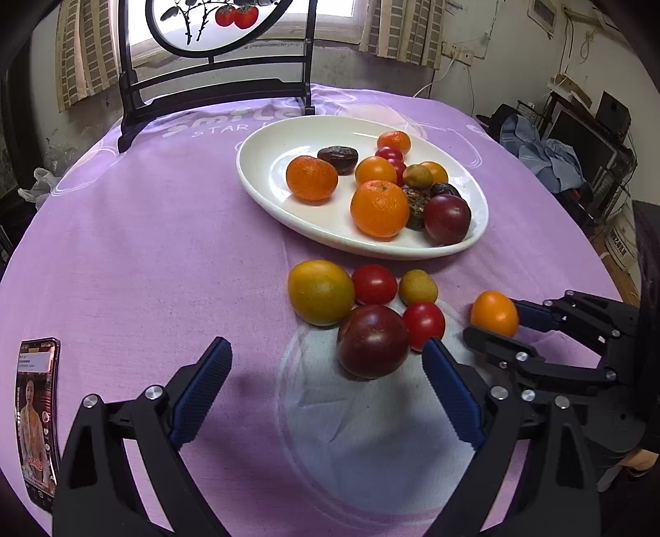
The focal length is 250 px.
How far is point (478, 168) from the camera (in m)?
0.316
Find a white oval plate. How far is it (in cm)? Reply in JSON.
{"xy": [264, 165], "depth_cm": 23.5}
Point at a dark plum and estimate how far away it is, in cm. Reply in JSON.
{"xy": [373, 341], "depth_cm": 11.9}
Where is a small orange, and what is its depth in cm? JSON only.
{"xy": [494, 313], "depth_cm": 13.6}
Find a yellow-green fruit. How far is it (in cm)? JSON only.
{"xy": [320, 291], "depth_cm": 13.7}
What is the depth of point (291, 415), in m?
0.121
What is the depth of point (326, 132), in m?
0.291
